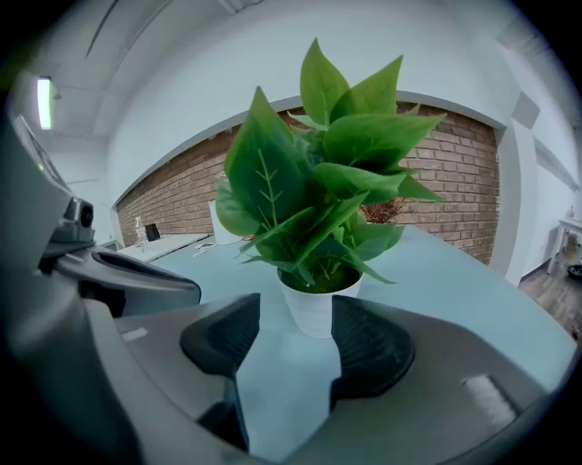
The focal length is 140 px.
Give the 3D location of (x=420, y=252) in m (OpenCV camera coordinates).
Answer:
(0.370, 0.065, 0.312)

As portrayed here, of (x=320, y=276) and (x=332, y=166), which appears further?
(x=320, y=276)

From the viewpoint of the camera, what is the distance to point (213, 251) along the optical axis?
0.53 meters

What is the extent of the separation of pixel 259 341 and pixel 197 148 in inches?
45.76

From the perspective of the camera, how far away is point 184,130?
64.9 centimetres

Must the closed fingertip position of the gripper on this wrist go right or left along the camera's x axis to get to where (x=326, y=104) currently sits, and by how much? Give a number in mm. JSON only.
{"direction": "right", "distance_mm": 34}

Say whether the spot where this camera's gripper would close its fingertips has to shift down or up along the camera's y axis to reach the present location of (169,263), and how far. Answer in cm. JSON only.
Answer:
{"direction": "down", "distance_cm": 8.0}

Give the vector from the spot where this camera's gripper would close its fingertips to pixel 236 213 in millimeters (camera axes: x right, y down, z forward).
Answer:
(-45, -68, 15)

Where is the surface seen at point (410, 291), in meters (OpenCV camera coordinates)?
(0.213, 0.111, 0.191)

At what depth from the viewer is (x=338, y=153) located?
0.10 m

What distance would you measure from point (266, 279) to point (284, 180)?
263 millimetres

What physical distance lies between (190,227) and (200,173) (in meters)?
0.46

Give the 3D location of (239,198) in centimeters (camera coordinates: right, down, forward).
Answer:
(-4.5, -2.6, 10.8)

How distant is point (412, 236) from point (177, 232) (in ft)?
5.37

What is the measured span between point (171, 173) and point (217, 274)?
3.861 feet

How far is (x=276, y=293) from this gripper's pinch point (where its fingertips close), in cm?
16.4

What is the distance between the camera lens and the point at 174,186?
92.6 cm

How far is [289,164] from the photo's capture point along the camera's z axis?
0.09 metres

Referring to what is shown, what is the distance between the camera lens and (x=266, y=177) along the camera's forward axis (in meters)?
0.10

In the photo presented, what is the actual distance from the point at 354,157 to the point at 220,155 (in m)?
0.95

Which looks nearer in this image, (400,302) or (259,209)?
(259,209)

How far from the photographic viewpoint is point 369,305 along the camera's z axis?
6.7cm

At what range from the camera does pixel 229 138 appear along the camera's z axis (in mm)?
718

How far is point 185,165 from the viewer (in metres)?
0.84

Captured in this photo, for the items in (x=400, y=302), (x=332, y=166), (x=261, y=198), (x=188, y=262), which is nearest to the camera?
(x=332, y=166)

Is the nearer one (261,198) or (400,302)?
(261,198)

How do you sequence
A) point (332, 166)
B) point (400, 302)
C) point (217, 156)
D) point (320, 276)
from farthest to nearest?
point (217, 156) > point (400, 302) > point (320, 276) > point (332, 166)
